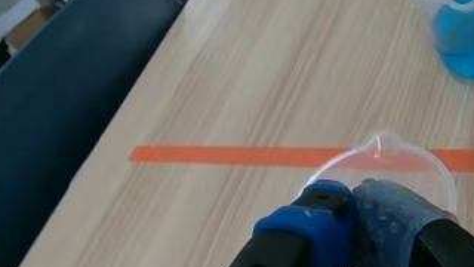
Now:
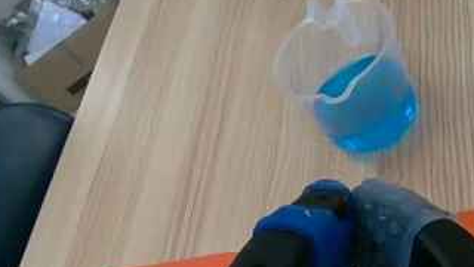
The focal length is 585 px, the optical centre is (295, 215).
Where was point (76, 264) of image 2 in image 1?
[161, 134]
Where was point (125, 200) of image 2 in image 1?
[220, 85]
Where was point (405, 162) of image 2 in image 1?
out of view
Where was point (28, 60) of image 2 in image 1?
out of view
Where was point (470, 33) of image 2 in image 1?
out of view
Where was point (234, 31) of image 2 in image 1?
out of view
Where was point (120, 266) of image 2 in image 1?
[203, 143]
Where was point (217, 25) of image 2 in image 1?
out of view
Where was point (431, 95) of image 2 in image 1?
out of view
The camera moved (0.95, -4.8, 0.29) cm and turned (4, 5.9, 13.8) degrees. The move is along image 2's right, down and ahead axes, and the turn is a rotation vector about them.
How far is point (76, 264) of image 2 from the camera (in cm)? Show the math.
In image 1: (161, 134)
Lens distortion: small
Without the rotation = (161, 134) rotated by (-4, -5.9, -13.8) degrees = (86, 215)
Disparity in y = 215 - 264 = -49 px
Pixels from centre = 215 - 215 = 0 px
Depth = (focal length * move down - pixels from centre * move ahead) / disparity = (585 * (-4.8) - 0 * 0.29) / (-49) = (-2808 - 0) / (-49) = -2808 / (-49) = 57.3 cm
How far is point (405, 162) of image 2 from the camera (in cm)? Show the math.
In image 1: out of view, so can't triangulate
Depth: about 44.0 cm
